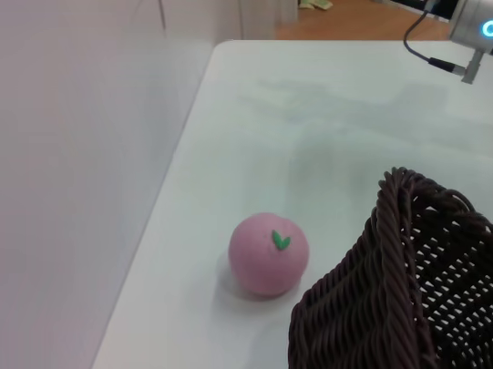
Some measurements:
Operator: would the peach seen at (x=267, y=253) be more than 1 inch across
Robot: Yes
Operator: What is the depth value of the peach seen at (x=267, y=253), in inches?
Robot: It's 16.4 inches away.
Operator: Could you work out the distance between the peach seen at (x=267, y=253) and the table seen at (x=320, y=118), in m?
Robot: About 0.254 meters.
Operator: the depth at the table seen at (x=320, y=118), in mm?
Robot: It's roughly 627 millimeters from the lens.
